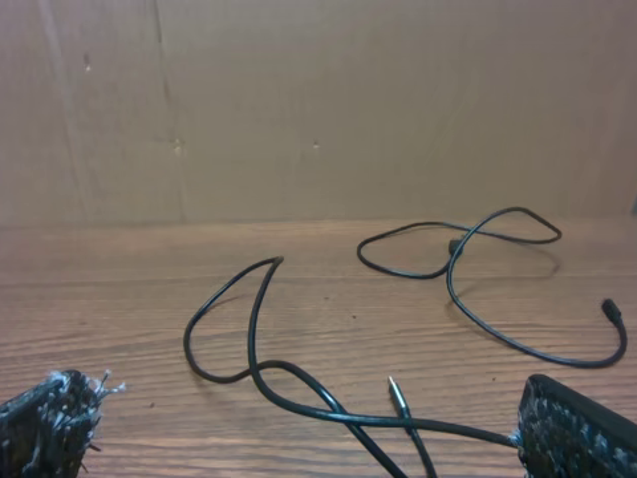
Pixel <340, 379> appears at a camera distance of 35 centimetres.
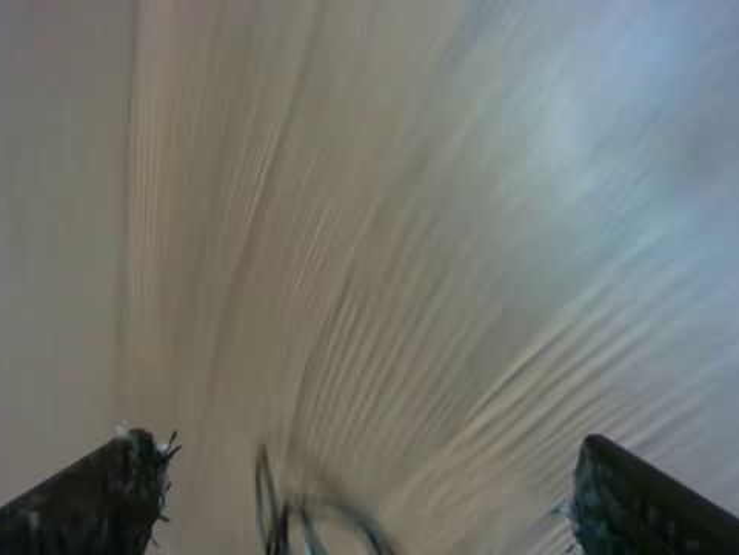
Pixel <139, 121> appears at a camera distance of 43 centimetres.
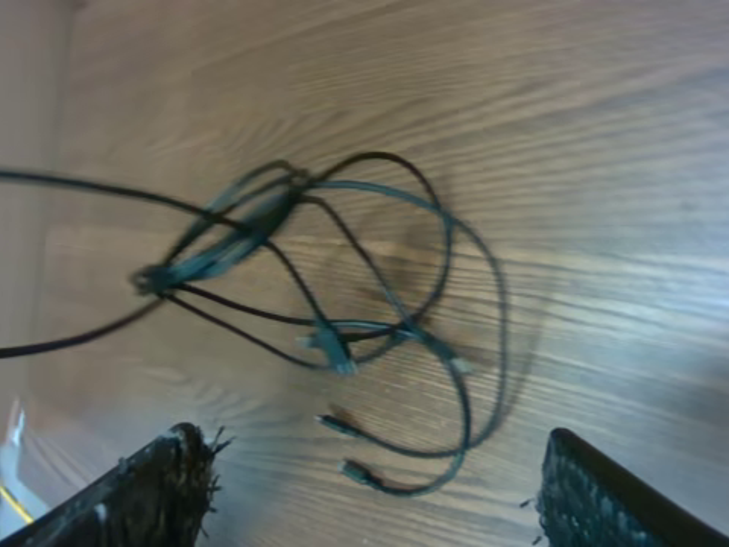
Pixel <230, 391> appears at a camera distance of 52 centimetres.
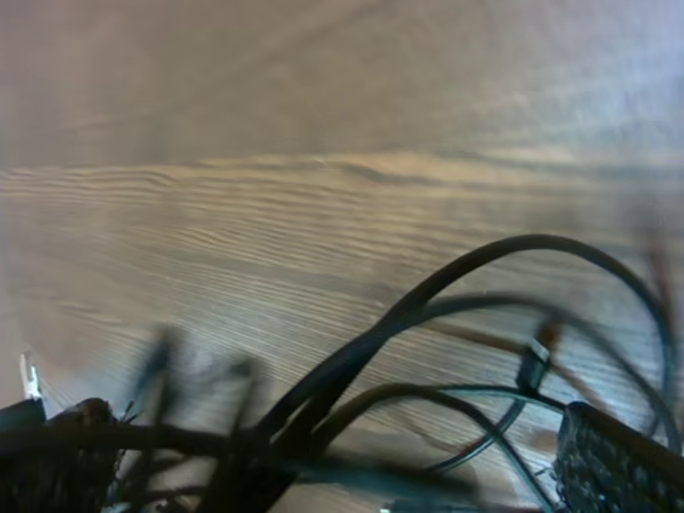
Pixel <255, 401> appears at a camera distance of 36 centimetres.
